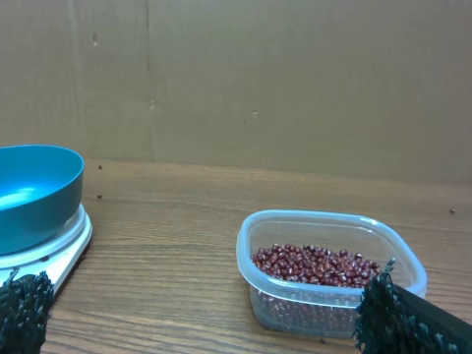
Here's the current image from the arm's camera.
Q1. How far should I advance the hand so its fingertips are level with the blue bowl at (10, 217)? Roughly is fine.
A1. Estimated 7in.

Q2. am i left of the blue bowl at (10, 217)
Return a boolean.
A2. false

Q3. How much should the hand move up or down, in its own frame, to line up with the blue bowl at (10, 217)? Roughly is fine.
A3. Move 3in down.

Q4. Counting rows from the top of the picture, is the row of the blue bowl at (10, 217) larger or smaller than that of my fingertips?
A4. The row number is smaller for the blue bowl at (10, 217).

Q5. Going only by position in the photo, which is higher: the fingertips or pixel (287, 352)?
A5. The fingertips are higher in the photo.

